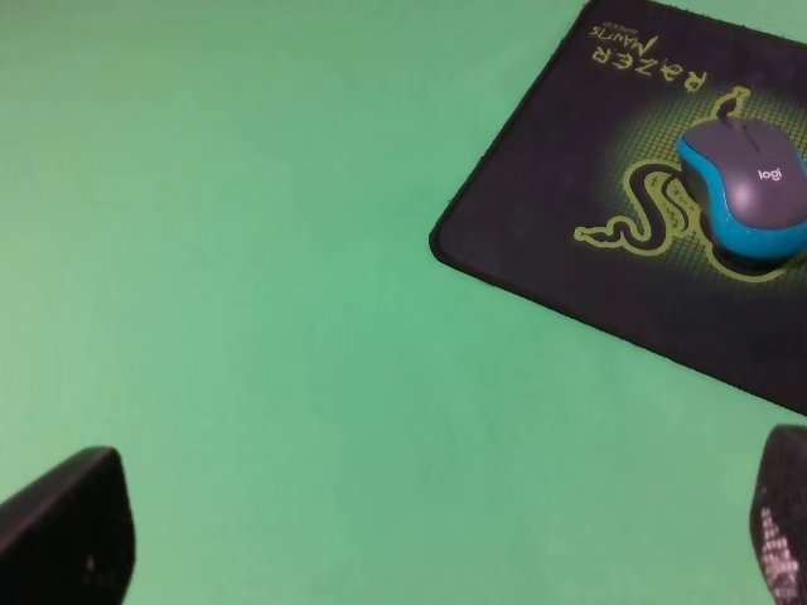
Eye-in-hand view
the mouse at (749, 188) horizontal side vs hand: right
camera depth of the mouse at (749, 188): 39.0cm
